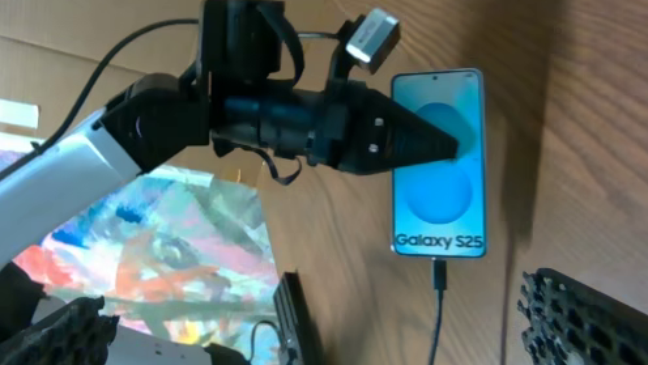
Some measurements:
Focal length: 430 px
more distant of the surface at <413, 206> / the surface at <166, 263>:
surface at <166, 263>
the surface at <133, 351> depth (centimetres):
42.3
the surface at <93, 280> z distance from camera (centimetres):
107.5
